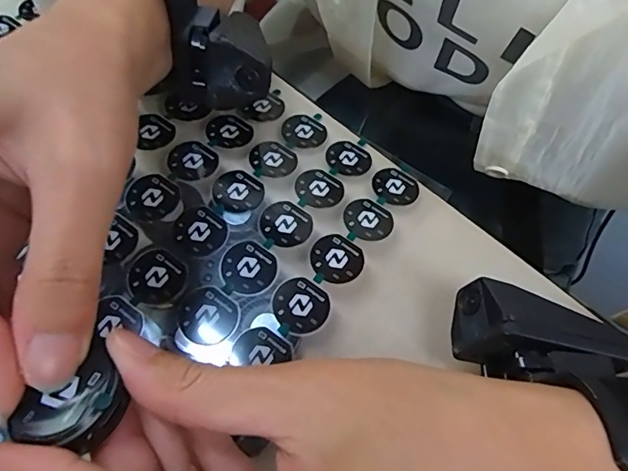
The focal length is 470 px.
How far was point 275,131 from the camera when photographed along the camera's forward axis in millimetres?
257

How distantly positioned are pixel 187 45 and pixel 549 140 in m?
0.171

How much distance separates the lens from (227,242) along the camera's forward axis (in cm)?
21.8

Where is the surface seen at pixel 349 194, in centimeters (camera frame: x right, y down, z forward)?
(1.8, -2.1, 23.7)

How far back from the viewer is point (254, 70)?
20.9 centimetres

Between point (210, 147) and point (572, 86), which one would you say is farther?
point (210, 147)

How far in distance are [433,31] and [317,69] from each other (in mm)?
143

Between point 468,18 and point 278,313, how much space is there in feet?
0.521

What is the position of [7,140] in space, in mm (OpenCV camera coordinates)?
(-85, -26, 131)

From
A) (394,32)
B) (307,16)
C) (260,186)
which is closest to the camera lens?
(260,186)

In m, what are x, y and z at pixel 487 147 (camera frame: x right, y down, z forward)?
(0.087, -0.044, 0.236)

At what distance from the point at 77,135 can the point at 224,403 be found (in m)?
0.085

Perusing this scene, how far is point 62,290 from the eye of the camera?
0.126 m

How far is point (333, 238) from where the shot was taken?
222 mm

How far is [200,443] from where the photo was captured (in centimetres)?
14.4

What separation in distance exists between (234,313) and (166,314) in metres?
0.029

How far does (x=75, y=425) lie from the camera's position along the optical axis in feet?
0.397

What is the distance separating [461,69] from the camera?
0.252 metres

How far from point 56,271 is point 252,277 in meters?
0.096

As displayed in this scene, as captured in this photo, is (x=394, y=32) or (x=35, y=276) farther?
(x=394, y=32)

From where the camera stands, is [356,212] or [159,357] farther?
[356,212]

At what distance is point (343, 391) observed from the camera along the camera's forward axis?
0.126m

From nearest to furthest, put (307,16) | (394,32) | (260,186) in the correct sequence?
1. (260,186)
2. (394,32)
3. (307,16)
